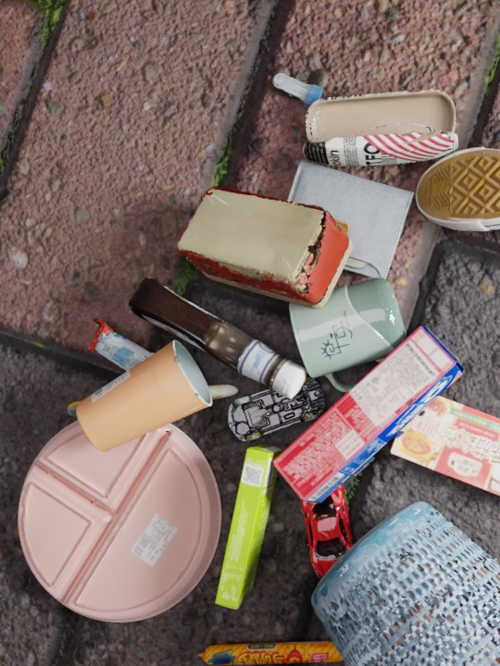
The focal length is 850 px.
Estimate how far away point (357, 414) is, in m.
0.830
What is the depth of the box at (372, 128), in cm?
89.7
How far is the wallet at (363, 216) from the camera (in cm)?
91.1
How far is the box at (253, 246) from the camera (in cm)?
85.9
